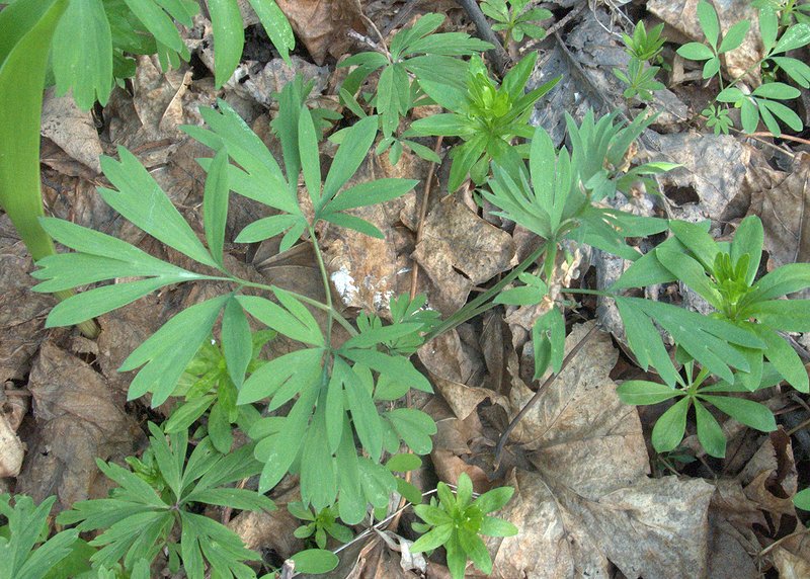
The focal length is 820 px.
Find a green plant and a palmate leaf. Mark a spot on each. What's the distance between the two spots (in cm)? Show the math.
Green plant: at (290, 375), depth ≈ 17.0 cm
Palmate leaf: at (698, 335), depth ≈ 16.7 cm
Difference across the image ≈ 8.4 cm
Depth difference = 17.0 - 16.7 = 0.3 cm
Total distance = sqrt(difference across the image^2 + depth difference^2) = sqrt(8.4^2 + 0.3^2) = 8.4 cm
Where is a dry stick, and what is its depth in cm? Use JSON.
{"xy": [424, 214], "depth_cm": 23.6}
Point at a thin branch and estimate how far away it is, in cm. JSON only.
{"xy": [539, 395], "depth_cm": 21.7}
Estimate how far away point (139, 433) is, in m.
0.228
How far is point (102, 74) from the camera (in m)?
0.166
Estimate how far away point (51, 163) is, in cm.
23.9
